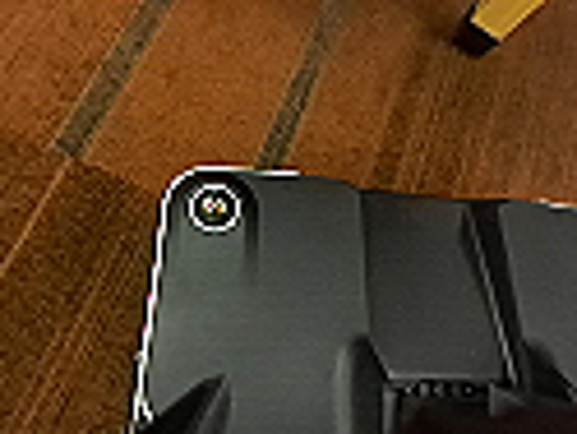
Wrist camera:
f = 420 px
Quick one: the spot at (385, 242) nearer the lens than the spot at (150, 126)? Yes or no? yes
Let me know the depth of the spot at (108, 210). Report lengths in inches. 27.9in
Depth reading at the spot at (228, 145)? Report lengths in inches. 31.0in
